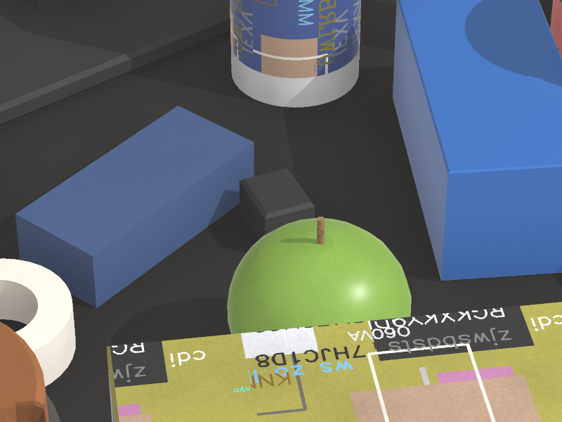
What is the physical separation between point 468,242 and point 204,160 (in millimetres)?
109

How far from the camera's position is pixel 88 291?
2.416 feet

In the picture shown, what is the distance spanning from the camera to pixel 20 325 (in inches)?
28.77

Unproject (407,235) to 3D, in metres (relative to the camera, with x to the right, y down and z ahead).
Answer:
(0.049, 0.010, 0.773)

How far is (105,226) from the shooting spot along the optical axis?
2.419 feet

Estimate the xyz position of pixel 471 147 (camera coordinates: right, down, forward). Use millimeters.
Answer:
(71, -24, 731)

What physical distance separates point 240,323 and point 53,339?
7.0 cm

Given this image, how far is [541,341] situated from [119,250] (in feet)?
0.960

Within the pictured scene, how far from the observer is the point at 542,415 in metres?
0.450

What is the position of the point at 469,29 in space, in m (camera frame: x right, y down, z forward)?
(0.076, -0.073, 0.795)

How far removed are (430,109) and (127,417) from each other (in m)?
0.327

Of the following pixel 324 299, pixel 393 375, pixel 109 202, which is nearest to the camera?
pixel 393 375

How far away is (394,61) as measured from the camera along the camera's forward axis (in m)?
0.835

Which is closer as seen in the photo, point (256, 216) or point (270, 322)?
point (270, 322)

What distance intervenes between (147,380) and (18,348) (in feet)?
0.176

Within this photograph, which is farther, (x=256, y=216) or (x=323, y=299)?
(x=256, y=216)

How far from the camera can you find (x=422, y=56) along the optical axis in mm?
780

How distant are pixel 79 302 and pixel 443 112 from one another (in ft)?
0.508

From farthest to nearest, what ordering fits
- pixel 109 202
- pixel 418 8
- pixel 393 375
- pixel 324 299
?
pixel 418 8
pixel 109 202
pixel 324 299
pixel 393 375

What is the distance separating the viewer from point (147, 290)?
2.449 ft

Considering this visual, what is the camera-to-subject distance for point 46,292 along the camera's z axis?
0.716 m

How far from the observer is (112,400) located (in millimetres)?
457
